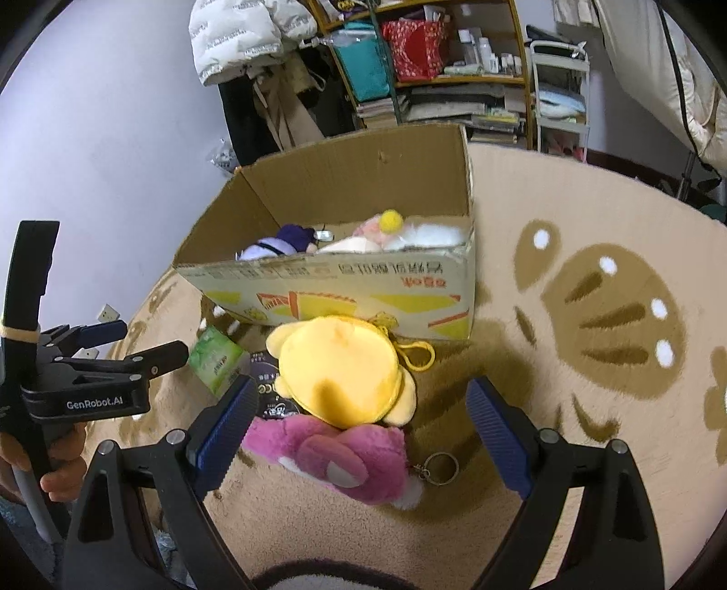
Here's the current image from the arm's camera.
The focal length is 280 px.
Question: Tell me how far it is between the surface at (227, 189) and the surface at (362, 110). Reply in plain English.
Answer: Between the surface at (227, 189) and the surface at (362, 110), the distance is 91.2 centimetres.

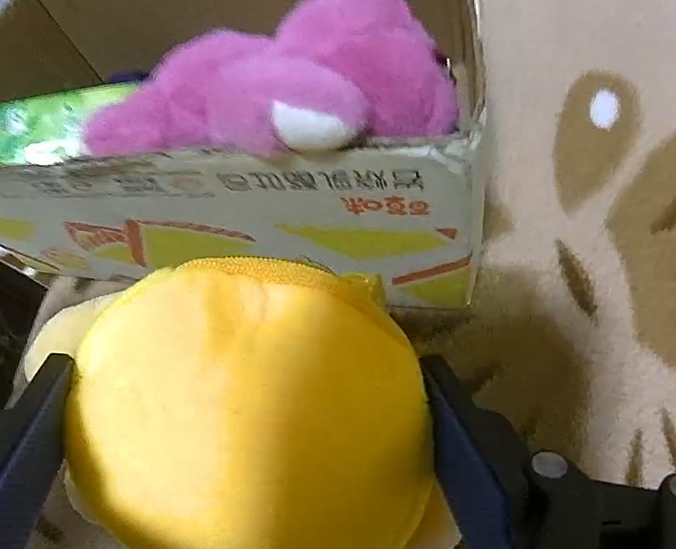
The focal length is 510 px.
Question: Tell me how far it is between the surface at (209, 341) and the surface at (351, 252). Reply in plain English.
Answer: Between the surface at (209, 341) and the surface at (351, 252), the distance is 8.5 centimetres.

